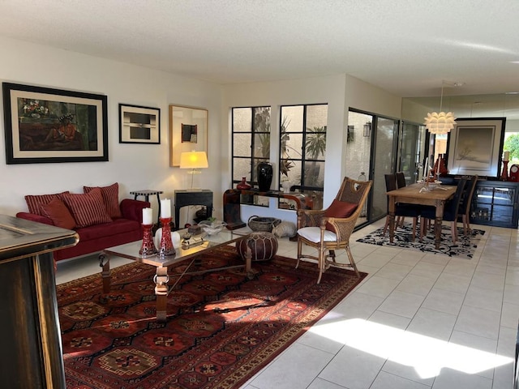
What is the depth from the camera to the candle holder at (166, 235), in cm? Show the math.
Edge pixels: (167, 217), (167, 258)
Real span parallel to the image plane ≈ 34.0 cm
Span in the image = 258 − 217 = 41 px
Focal length ≈ 390 px
Distance = focal length × real span / span in the image = 390 × 34.0 / 41 = 323.4 cm
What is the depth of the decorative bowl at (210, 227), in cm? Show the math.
Edge pixels: (199, 225), (225, 226)
Real span parallel to the image plane ≈ 27.2 cm
Span in the image = √((225 − 199)² + (226 − 225)²) = 26 px
Distance = focal length × real span / span in the image = 390 × 27.2 / 26 = 408.0 cm
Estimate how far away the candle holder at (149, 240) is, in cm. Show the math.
Edge pixels: (147, 224), (147, 257)
Real span parallel to the image plane ≈ 27.1 cm
Span in the image = 257 − 224 = 33 px
Distance = focal length × real span / span in the image = 390 × 27.1 / 33 = 320.3 cm
